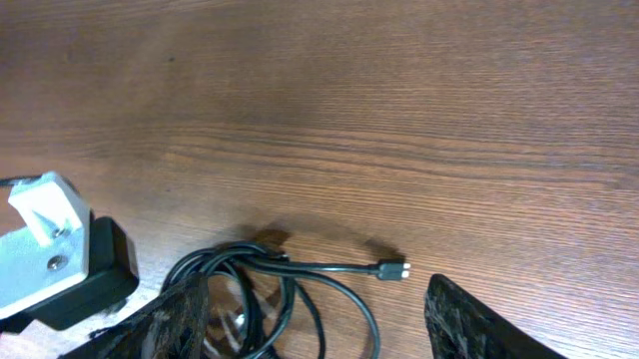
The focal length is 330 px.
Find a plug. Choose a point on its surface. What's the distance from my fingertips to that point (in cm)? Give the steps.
Where the fingertips would meet: pixel (316, 297), depth ~ 9.5 cm
Plug: pixel (393, 268), depth ~ 24.0 cm
Forward = object depth - fingertip depth = 24.0 - 9.5 = 14.5 cm
Right of the fingertips ~ 5.7 cm
Down from the fingertips ~ 3.3 cm
Straight-line distance = sqrt(forward**2 + right**2 + down**2) = sqrt(14.5**2 + 5.7**2 + 3.3**2) = 15.9 cm
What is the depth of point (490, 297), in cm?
22.9
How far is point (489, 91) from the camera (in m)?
0.244
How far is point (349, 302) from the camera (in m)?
0.262
